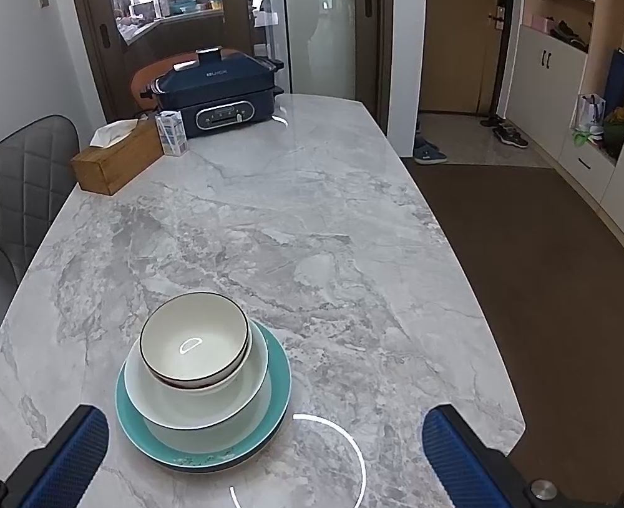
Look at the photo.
<question>Given the spot at pixel (485, 77) and the spot at pixel (289, 59), return the one farther from the camera.</question>
<answer>spot at pixel (485, 77)</answer>
<question>Is the spot at pixel (314, 41) at less than 1 metre from the camera?</question>
<answer>No</answer>
<question>What is the Euclidean distance between the spot at pixel (513, 313) and the spot at pixel (485, 77) in meters?</question>
<answer>2.72</answer>
<question>Compare the depth of the spot at pixel (513, 313) and the spot at pixel (121, 438); which is closer to the camera?</question>
<answer>spot at pixel (121, 438)</answer>
<question>Please tell me the depth of the spot at pixel (58, 127) as seen from the camera. (Unit: meters)</question>
<answer>0.93</answer>
<question>Range to the spot at pixel (317, 282) in meters?</question>
<answer>0.56</answer>
<question>how far is the spot at pixel (121, 438) from the spot at pixel (289, 59) in real life
(Unit: meters)</question>
<answer>2.19</answer>
